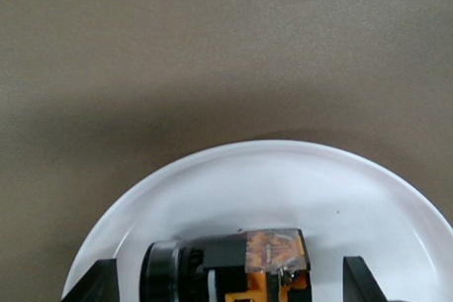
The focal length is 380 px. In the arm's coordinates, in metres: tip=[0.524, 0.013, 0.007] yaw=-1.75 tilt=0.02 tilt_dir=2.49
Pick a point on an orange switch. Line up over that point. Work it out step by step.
Orange switch: at (233, 282)
Spot straight below the gripper: (230, 264)
Offset right in the picture ≈ 0.003 m
Offset up in the picture ≈ 0.003 m
Picture right, in the arm's axes = (cos(yaw), sin(yaw)) = (cos(-1.75), sin(-1.75)) = (-0.178, -0.984)
Picture up, in the arm's axes = (-sin(yaw), cos(yaw)) = (0.984, -0.178)
Move = offset right * picture right + offset up * picture up = 0.003 * (-0.178, -0.984) + 0.003 * (0.984, -0.178) = (0.002, -0.003) m
Goal = tip + move = (0.524, 0.013) + (0.002, -0.003) = (0.526, 0.010) m
Distance to move = sqrt(0.002^2 + (-0.003)^2) = 0.004 m
Lined up before moving (within 0.02 m)? 0.004 < 0.02, so yes
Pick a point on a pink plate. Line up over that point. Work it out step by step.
Pink plate: at (332, 183)
Spot straight below the gripper: (230, 264)
Offset right in the picture ≈ 0.045 m
Offset up in the picture ≈ 0.034 m
Picture right, in the arm's axes = (cos(yaw), sin(yaw)) = (cos(-1.75), sin(-1.75)) = (-0.178, -0.984)
Picture up, in the arm's axes = (-sin(yaw), cos(yaw)) = (0.984, -0.178)
Move = offset right * picture right + offset up * picture up = 0.045 * (-0.178, -0.984) + 0.034 * (0.984, -0.178) = (0.025, -0.050) m
Goal = tip + move = (0.524, 0.013) + (0.025, -0.050) = (0.549, -0.037) m
Distance to move = sqrt(0.025^2 + (-0.050)^2) = 0.056 m
Lined up before moving (within 0.02 m)? 0.056 >= 0.02, so no
